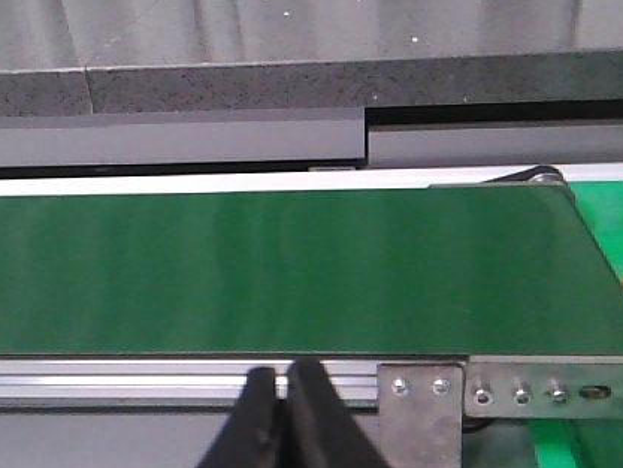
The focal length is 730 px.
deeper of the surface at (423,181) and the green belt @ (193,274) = the surface at (423,181)
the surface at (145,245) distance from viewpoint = 38.2 cm
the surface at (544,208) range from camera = 40.1 cm
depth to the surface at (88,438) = 35.8 cm
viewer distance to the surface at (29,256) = 37.7 cm
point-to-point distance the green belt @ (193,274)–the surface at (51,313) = 6.7 cm
